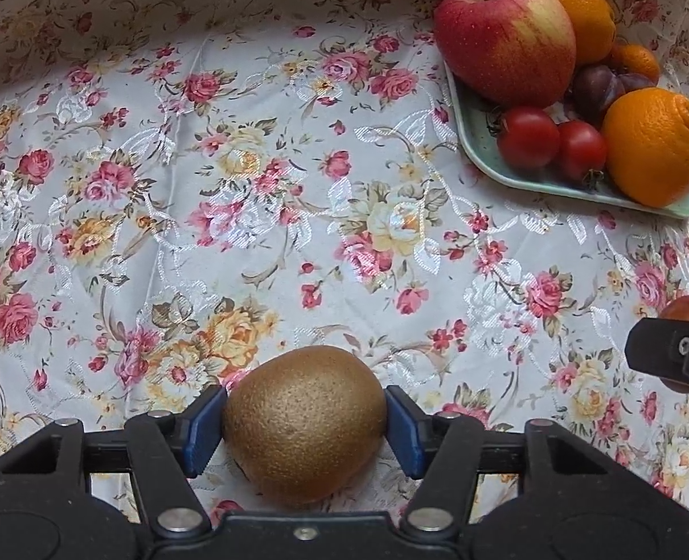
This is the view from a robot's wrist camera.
Which has the larger distance to the camera, the point at (460, 499) or the point at (639, 191)? Tell me briefly.
Answer: the point at (639, 191)
Report the depth value at the point at (417, 325). Measure in cm. Tell me briefly.
Answer: That's 17.9 cm.
If you measured straight from the point at (417, 325) to the point at (401, 233) with a ruler, what would you get, in cm? Tell me briefly.
Answer: It's about 4.2 cm.
depth of the point at (94, 192)
Measure in cm. Tell me briefly.
Answer: It's 18.4 cm away.
How far apart, point to point, are the point at (94, 192) and the point at (460, 499), in cm? Tell me briefly.
Answer: I'd say 20.6 cm.
Range to the point at (114, 156), in cm? Tell me briefly.
Answer: The depth is 19.2 cm.
